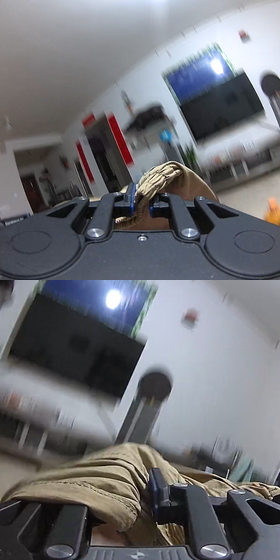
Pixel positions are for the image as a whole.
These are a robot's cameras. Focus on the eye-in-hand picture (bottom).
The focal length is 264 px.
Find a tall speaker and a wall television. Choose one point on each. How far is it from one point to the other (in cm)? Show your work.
Tall speaker: pixel (147, 406), depth ≈ 265.1 cm
Wall television: pixel (80, 353), depth ≈ 237.5 cm
Difference across the image ≈ 79.8 cm
Depth difference = 265.1 - 237.5 = 27.6 cm
Total distance = √(difference across the image² + depth difference²) = √(79.8² + 27.6²) = 84.4 cm
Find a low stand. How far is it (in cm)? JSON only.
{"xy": [13, 424], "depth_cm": 216.8}
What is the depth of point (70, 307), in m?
2.265
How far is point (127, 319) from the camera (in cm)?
249.9
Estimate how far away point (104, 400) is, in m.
2.586
